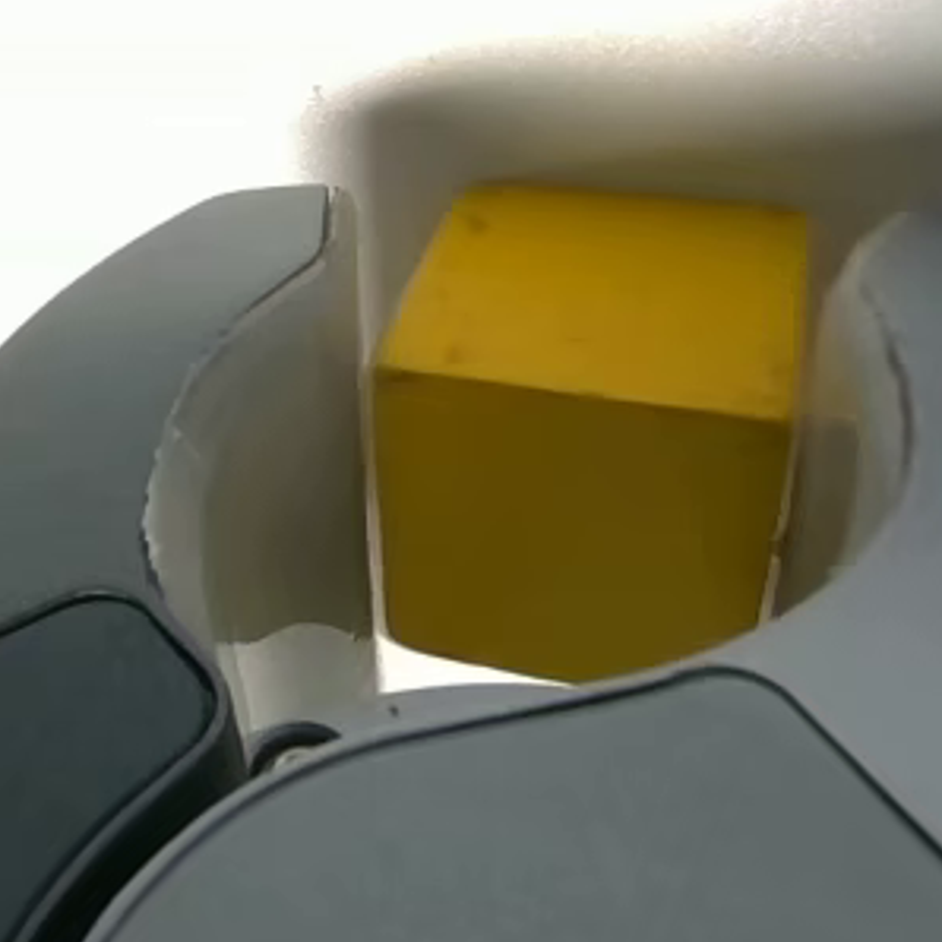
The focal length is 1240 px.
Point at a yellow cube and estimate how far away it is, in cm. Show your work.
Location: (586, 377)
Edge pixels: (373, 417), (789, 454)
Size in the image = √((789 - 373)² + (454 - 417)²) = 418 px
True size ≈ 3.8 cm
Depth = focal length · true size / size in the image = 1240 · 3.8 / 418 = 11.3 cm
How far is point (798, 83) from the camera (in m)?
0.13
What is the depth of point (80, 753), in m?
0.07
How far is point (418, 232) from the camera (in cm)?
15.7
